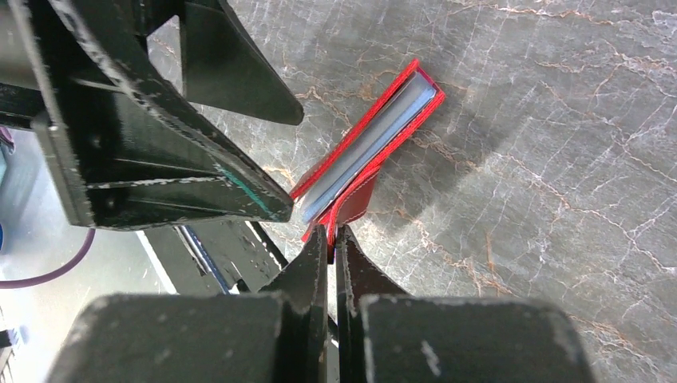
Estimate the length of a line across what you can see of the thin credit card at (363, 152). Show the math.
True span ~ 9.4 cm
Endpoints: (303, 220), (427, 81)
Span in pixels = sqrt((427 - 303)**2 + (220 - 81)**2) = 186 px
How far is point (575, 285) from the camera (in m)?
0.17
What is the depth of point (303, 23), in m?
0.27
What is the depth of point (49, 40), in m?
0.09
